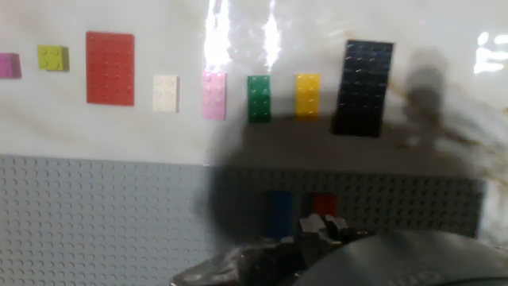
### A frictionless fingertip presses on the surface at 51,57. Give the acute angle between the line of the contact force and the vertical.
3°

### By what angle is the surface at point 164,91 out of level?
9°

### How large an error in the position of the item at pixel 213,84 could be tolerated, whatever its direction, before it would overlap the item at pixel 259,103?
1.9 centimeters

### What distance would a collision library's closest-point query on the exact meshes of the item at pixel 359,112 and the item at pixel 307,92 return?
1.2 centimeters

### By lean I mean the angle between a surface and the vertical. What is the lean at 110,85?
88°

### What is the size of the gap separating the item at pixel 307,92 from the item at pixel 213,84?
5.7 centimeters

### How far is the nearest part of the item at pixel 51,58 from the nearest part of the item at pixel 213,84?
10.2 centimeters

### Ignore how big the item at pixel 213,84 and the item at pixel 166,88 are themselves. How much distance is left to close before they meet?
1.8 centimeters

